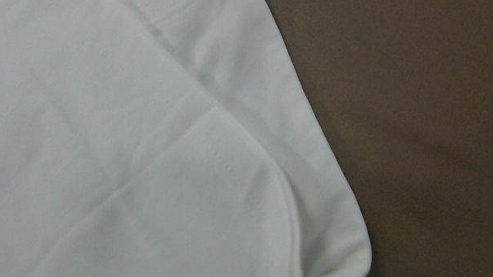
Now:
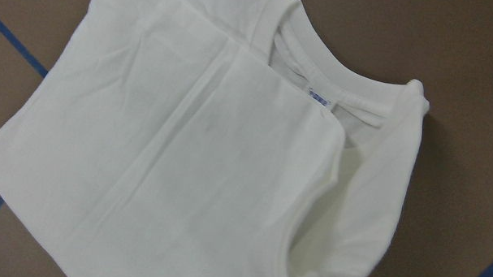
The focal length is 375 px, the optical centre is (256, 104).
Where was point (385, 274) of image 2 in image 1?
out of view
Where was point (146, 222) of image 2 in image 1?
out of view
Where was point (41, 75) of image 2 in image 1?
out of view
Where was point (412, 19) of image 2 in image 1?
out of view
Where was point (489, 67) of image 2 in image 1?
out of view
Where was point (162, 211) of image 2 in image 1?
out of view
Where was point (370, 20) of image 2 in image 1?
out of view
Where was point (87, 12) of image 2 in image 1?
out of view
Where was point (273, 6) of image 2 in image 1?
out of view
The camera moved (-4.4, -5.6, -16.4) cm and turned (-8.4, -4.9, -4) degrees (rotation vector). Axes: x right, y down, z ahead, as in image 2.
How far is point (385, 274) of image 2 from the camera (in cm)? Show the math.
In image 1: out of view, so can't triangulate
Estimated depth ≈ 31.5 cm
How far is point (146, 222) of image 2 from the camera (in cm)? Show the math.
In image 1: out of view, so can't triangulate
Estimated depth ≈ 38.5 cm
